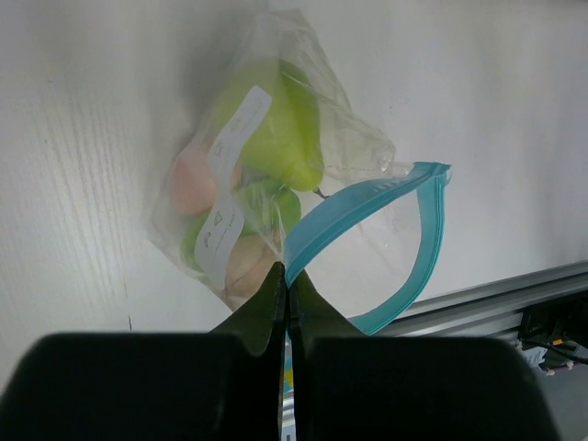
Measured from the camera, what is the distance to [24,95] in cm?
23.2

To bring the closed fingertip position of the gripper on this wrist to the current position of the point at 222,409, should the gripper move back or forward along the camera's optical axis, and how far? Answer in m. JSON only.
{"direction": "back", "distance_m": 0.117}

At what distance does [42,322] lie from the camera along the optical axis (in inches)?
11.12

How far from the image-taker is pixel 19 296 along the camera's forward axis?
10.63 inches

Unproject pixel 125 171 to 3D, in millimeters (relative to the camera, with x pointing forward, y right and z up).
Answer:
(267, -128, 39)

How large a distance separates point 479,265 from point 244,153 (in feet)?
1.077

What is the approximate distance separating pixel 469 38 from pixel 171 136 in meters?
0.282

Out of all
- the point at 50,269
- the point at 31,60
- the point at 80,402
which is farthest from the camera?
the point at 50,269

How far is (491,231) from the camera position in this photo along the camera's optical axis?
422mm

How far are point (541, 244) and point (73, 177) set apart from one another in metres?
0.526

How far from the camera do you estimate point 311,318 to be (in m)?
0.088

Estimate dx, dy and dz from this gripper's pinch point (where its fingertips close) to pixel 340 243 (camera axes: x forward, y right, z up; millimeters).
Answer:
(207, 46, 0)

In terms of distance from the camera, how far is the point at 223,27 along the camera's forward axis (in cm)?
25.9

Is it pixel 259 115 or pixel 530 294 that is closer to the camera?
pixel 259 115

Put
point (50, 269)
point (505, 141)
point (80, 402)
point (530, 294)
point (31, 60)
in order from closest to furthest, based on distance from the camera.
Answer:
point (80, 402), point (31, 60), point (50, 269), point (505, 141), point (530, 294)

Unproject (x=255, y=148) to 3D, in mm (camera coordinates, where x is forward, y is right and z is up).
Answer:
(265, -29, 56)

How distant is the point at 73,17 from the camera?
22.8 centimetres

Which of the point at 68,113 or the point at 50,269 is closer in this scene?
the point at 68,113

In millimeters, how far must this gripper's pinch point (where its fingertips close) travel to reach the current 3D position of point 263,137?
146

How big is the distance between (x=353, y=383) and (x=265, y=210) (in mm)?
228

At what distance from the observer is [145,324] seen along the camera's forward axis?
0.313 m

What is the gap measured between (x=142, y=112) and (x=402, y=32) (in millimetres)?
225

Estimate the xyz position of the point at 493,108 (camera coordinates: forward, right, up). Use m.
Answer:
(0.365, 0.204, 0.118)

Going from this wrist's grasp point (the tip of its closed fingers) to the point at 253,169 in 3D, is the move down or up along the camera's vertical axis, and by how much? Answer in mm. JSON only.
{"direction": "up", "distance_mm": 59}

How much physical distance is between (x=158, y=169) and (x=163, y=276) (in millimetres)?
91

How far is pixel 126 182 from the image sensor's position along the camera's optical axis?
0.270m

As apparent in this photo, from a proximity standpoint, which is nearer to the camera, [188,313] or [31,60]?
[31,60]
